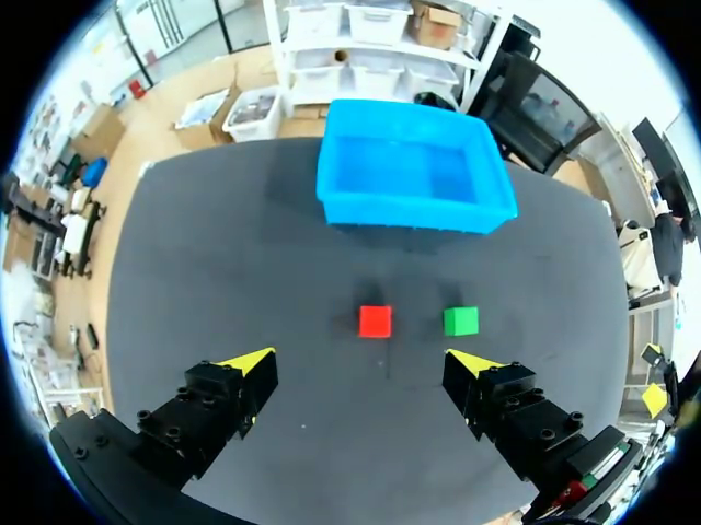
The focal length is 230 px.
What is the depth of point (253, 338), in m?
0.237
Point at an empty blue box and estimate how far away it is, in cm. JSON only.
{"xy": [416, 211], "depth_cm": 23.7}
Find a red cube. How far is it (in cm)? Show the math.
Location: (375, 319)
Endpoints: (358, 322), (391, 322)
Apparent size = 391 − 358 = 33 px
True size ≈ 3.3 cm
Depth = focal length × true size ÷ apparent size = 230 × 3.3 ÷ 33 = 23.0 cm
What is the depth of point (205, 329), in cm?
22.9
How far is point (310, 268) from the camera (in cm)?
26.1
